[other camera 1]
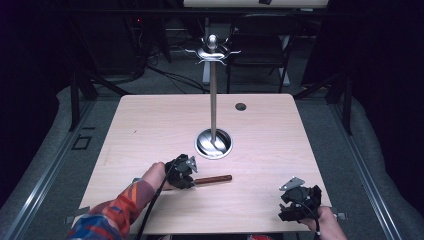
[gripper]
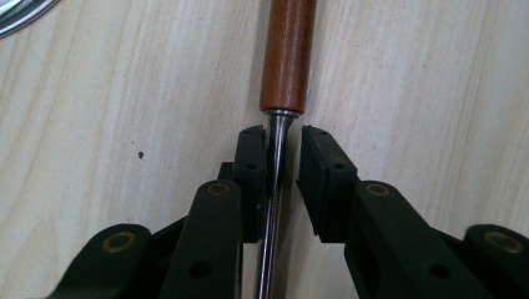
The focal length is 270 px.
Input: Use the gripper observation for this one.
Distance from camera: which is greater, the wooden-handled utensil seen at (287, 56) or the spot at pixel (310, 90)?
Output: spot at pixel (310, 90)
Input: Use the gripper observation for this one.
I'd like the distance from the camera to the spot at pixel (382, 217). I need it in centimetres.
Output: 6.3
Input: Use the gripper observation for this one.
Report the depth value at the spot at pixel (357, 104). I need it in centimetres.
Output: 11.8
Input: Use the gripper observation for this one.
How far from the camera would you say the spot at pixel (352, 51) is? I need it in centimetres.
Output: 11.8
